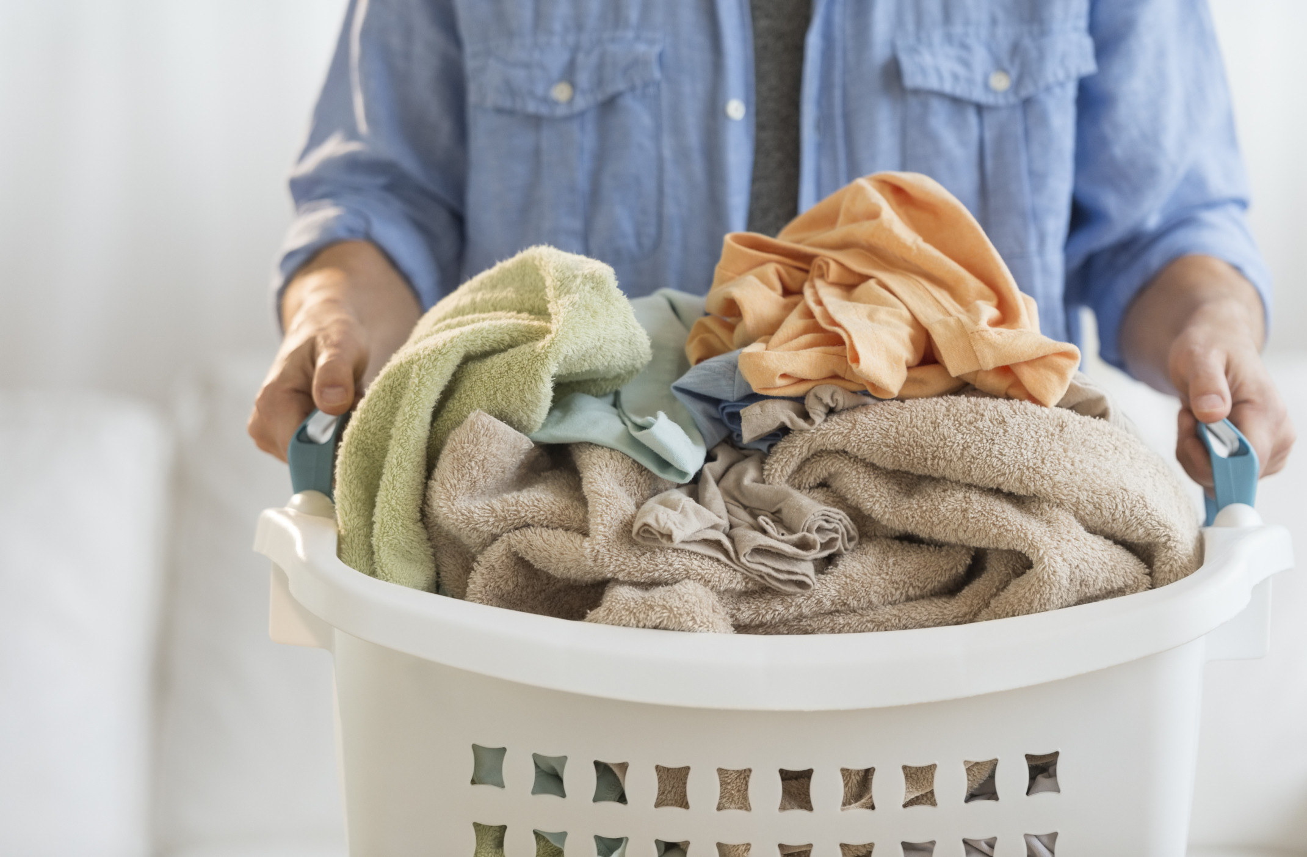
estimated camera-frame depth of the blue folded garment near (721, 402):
0.734m
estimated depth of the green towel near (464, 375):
0.689m
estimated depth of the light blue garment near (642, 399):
0.756m
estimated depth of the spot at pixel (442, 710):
0.627m
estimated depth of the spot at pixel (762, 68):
1.101m
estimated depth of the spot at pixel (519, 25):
1.096m
